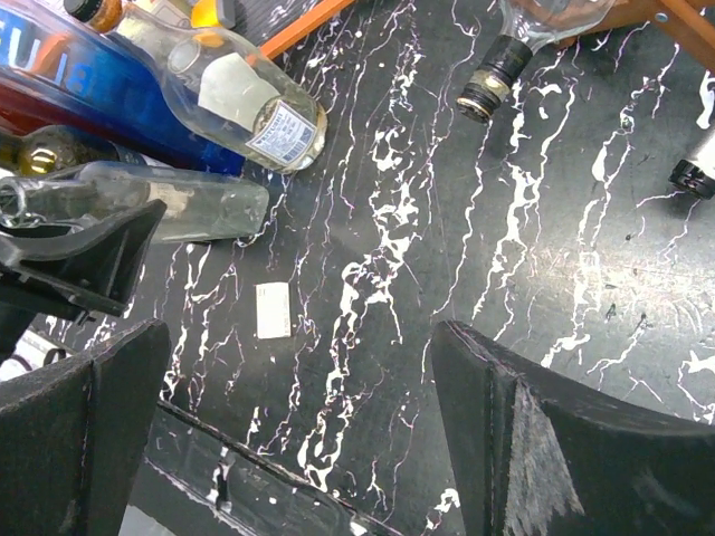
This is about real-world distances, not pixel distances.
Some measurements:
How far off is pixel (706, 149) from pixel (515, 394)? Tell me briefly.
Approximately 30.2 centimetres.
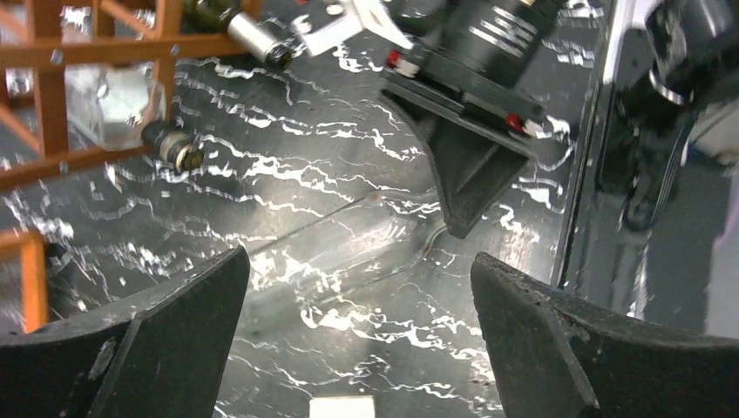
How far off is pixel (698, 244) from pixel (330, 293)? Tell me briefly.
Approximately 34.6 centimetres.
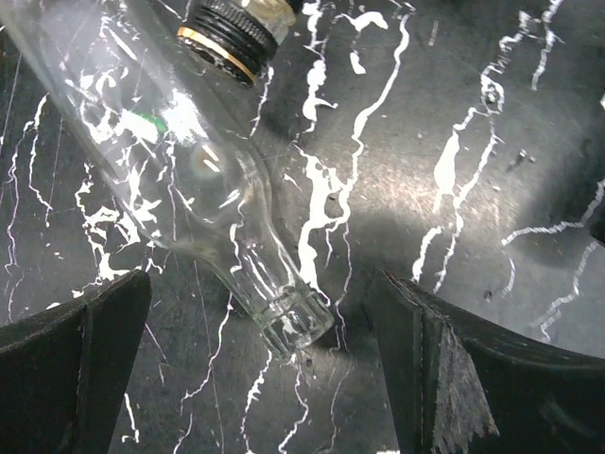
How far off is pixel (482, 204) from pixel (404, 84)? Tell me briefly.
Approximately 6.5 centimetres.
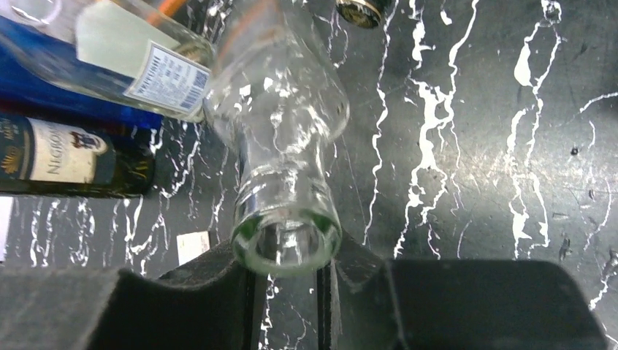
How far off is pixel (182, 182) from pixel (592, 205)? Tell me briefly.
Approximately 34.8 centimetres.
